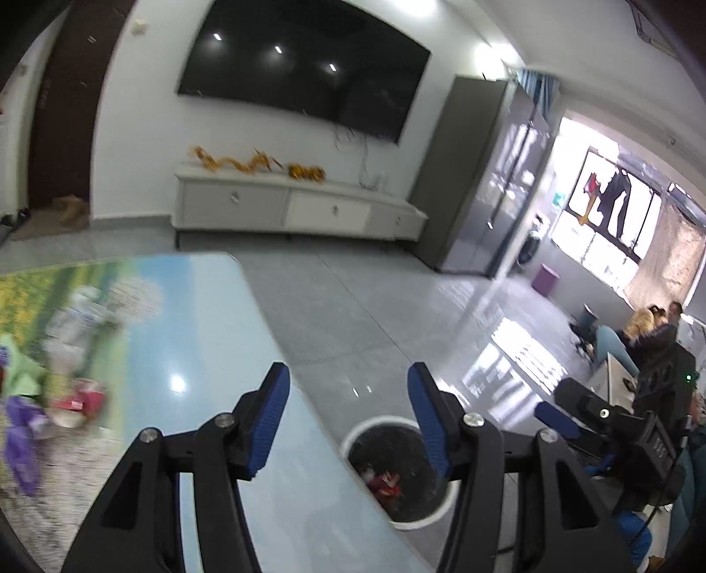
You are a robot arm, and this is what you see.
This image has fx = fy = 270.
[request] What's the distance to pixel x=517, y=166 from the camera position in m?
[reply] 1.838
[request] Give the depth of the white bin near x=404, y=481 relative to the camera. Measure in m.
[reply] 0.521
[request] Looking at this photo, what's the depth of pixel x=257, y=508 in m?
[reply] 0.163
[request] As seen in the photo, which lies farther from the camera: pixel x=470, y=226 or pixel x=225, y=298?
[reply] pixel x=470, y=226
[request] what is distance of pixel x=469, y=446 to the camera
Measure in m.
[reply] 0.068
[request] What distance separates pixel x=532, y=187 from the camera in m?
[reply] 2.117
[request] Pixel x=213, y=133 — depth in m?
[reply] 1.197
[request] Give the 3D distance separating pixel x=225, y=298 and pixel x=517, y=166. Measure in m.
[reply] 2.497
